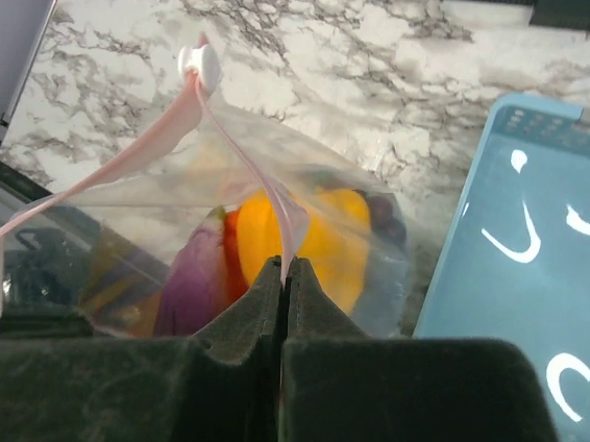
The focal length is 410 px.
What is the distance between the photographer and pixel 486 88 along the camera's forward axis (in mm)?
405

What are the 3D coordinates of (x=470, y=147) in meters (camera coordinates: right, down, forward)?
(0.180, -0.075, 0.409)

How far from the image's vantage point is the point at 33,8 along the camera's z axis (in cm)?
61.1

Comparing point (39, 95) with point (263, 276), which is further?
point (39, 95)

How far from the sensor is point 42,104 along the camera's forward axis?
0.588 m

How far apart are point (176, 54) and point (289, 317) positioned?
1.676 feet

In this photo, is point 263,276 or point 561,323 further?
point 561,323

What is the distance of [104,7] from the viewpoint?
55.7 centimetres

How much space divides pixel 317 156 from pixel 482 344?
424mm

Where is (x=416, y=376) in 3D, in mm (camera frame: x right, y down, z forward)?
(9, 12, 31)

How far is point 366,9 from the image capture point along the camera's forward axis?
0.445 metres

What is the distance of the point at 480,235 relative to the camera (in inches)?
15.89

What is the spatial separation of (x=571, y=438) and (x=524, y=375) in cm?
46.0

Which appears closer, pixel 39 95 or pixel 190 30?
pixel 190 30

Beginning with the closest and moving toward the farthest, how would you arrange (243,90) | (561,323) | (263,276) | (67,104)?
1. (263,276)
2. (561,323)
3. (243,90)
4. (67,104)

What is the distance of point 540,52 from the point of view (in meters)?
0.390

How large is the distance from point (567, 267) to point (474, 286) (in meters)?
0.086

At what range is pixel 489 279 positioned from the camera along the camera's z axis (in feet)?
1.312

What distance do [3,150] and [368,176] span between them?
0.541 m

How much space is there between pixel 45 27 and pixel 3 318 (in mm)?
607

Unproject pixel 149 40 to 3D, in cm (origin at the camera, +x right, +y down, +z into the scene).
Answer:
(-19.0, -23.7, 53.3)

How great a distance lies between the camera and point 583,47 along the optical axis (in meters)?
0.379

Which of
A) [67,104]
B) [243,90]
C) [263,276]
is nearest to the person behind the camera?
[263,276]
